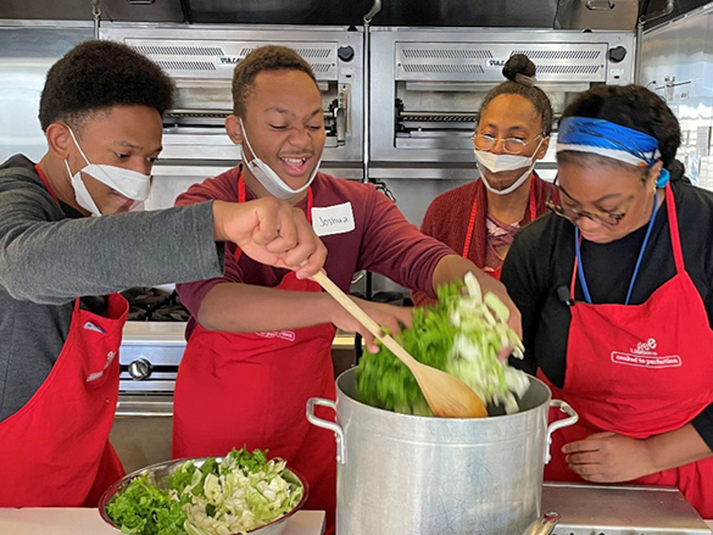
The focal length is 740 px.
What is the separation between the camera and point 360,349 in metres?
2.90

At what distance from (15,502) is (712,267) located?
1507 millimetres

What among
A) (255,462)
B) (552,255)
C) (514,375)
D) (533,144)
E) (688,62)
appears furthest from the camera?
(688,62)

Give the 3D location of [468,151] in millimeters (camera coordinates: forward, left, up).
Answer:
(3420, -519, 535)

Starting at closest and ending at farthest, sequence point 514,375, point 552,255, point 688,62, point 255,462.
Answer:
1. point 514,375
2. point 255,462
3. point 552,255
4. point 688,62

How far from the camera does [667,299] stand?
4.96 feet

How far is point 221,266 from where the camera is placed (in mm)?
1054

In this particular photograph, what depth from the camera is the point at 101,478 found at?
1.76 metres

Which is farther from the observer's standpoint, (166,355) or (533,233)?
(166,355)

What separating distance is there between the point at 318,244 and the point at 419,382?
25 cm

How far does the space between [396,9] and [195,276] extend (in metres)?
2.72

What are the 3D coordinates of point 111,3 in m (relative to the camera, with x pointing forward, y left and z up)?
(3.30, 1.06, 1.15)

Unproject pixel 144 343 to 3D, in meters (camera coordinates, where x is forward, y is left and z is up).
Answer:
(2.88, 0.81, -0.29)

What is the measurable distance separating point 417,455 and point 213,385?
3.44 ft

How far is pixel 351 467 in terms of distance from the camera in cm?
108

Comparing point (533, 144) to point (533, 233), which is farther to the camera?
point (533, 144)

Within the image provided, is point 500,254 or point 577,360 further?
point 500,254

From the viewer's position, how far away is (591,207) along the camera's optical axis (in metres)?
1.48

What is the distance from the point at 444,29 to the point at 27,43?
6.48 ft

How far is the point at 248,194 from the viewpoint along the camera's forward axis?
195 centimetres

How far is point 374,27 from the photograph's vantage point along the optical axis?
3295mm

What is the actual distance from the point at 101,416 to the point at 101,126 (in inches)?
24.5

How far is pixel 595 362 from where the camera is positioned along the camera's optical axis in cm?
160
